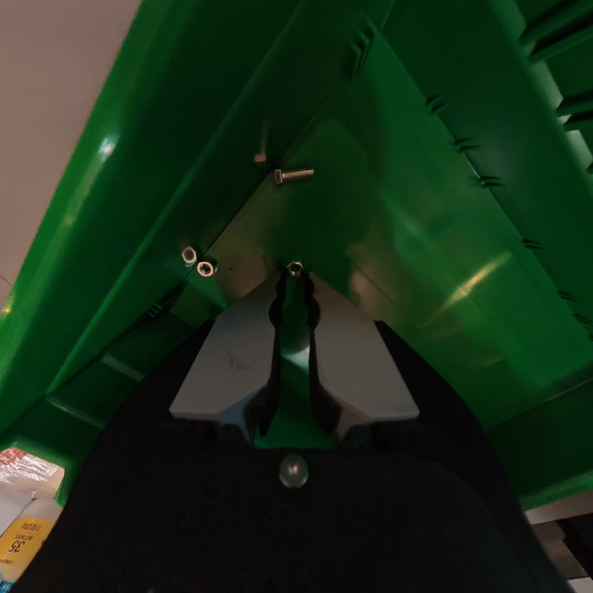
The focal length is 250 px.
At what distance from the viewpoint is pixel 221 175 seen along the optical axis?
8.2cm

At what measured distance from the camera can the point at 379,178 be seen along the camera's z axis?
131 millimetres

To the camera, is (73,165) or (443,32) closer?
(73,165)

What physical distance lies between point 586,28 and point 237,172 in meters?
0.10

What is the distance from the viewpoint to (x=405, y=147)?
12.4cm

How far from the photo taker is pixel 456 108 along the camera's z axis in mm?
106

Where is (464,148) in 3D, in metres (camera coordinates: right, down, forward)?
(0.081, -0.071, 0.120)

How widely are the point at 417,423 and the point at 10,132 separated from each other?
22.3 cm

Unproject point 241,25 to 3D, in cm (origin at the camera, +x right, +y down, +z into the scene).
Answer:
(-0.9, -4.7, 4.3)

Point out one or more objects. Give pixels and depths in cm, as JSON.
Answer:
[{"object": "green bin", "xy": [417, 256], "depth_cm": 14.9}, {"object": "silver bolt", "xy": [293, 176], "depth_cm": 12.6}, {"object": "small silver nut", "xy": [294, 269], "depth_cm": 15.5}]

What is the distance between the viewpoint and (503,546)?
0.04m

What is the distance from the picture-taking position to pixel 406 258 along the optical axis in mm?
150

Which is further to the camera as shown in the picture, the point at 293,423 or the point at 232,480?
the point at 293,423

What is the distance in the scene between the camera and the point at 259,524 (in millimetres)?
43

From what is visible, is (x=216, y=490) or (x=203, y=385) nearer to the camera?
(x=216, y=490)

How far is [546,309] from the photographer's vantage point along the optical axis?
0.16 m

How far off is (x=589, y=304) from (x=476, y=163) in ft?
0.34

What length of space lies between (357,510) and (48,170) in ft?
0.67
